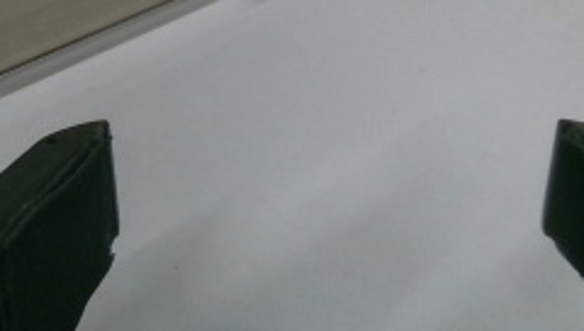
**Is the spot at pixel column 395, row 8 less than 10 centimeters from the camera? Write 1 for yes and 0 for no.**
0

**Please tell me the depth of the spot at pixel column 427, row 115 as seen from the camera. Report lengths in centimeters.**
15.1 centimeters

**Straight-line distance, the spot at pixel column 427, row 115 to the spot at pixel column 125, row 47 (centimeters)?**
9.1 centimeters

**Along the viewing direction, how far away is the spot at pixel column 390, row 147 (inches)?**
5.7 inches

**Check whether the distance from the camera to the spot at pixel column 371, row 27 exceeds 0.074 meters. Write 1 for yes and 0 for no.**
1

